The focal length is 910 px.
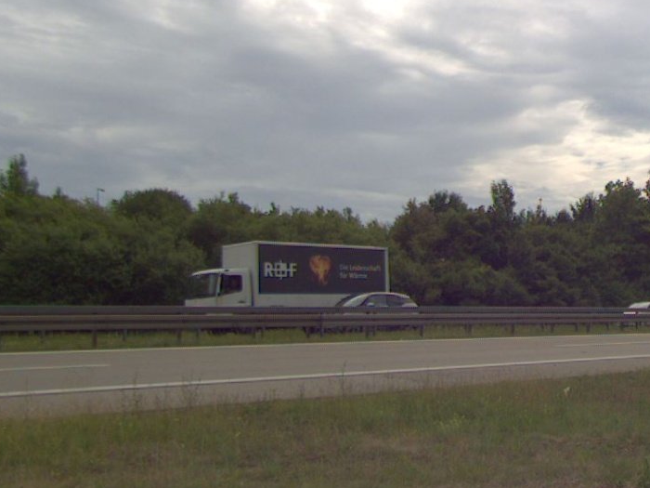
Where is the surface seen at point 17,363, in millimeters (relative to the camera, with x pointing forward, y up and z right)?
(16029, -1854, -4739)

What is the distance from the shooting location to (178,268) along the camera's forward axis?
4378 cm

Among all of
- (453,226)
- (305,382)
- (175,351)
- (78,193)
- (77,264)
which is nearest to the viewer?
(305,382)

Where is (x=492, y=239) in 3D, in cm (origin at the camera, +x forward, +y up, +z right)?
(5885, 32, 1089)

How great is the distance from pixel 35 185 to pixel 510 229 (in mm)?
28394

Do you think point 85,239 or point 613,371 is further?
point 85,239

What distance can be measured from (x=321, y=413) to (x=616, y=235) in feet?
198

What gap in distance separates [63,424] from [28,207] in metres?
39.3

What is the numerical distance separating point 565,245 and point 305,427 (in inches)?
2198

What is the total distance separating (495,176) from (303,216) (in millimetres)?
15235

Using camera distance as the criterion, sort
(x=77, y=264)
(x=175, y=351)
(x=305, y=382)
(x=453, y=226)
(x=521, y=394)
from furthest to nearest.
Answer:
(x=453, y=226) → (x=77, y=264) → (x=175, y=351) → (x=305, y=382) → (x=521, y=394)

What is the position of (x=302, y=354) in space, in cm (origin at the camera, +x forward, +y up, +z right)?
(1782, -201, -37)

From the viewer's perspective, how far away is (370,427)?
949 centimetres

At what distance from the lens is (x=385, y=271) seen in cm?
3863

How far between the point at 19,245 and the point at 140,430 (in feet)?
108

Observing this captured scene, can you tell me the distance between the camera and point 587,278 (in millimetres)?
61182

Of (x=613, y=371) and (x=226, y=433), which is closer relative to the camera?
(x=226, y=433)

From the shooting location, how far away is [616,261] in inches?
2488

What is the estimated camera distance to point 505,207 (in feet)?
200

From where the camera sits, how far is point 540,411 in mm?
10090

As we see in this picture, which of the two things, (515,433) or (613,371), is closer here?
(515,433)

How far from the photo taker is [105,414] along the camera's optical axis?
958 cm

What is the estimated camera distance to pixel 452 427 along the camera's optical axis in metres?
9.06
